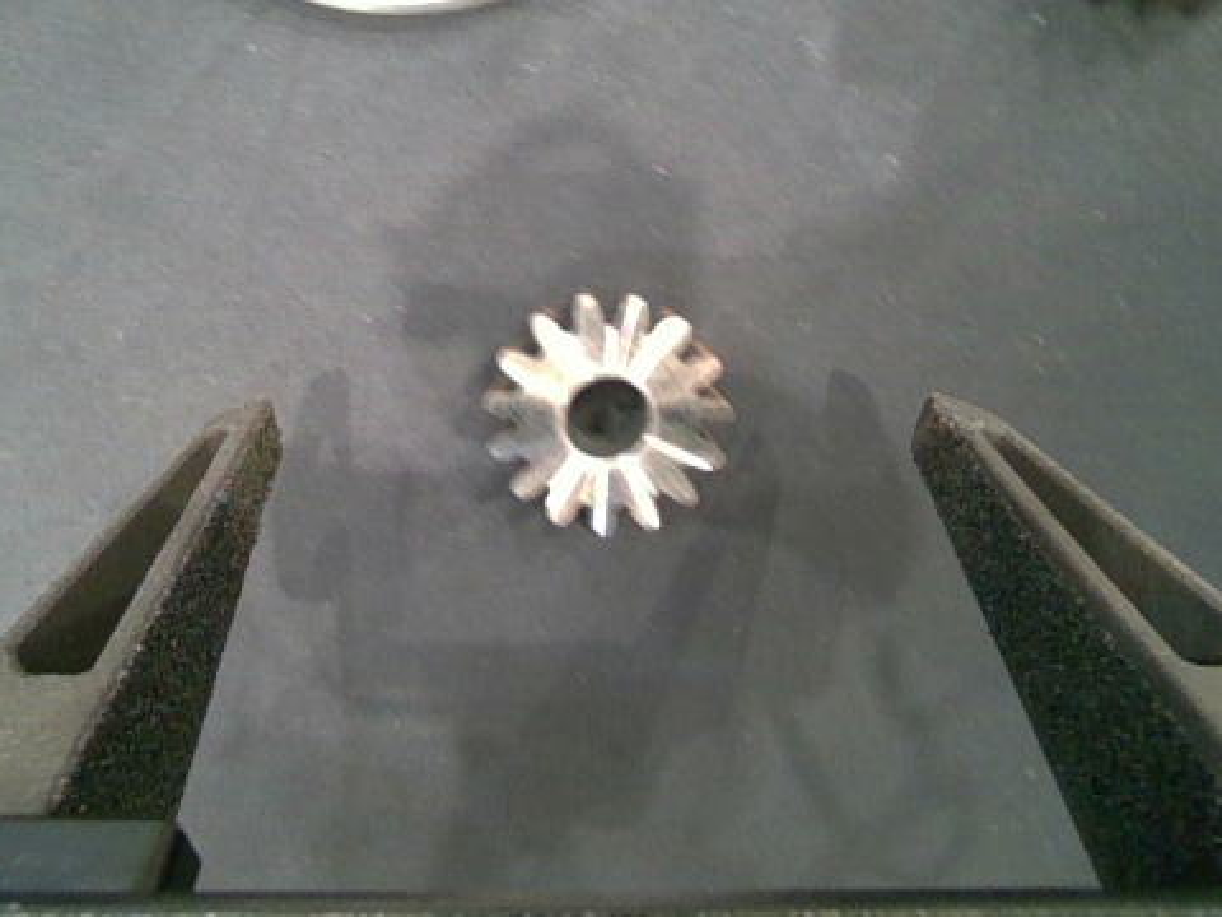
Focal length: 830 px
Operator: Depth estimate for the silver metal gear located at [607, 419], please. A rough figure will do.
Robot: 6 inches
